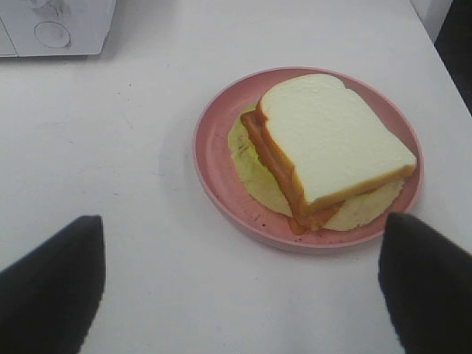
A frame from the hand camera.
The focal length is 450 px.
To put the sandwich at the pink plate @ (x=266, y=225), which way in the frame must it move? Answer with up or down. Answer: Down.
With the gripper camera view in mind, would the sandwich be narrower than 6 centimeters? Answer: No.
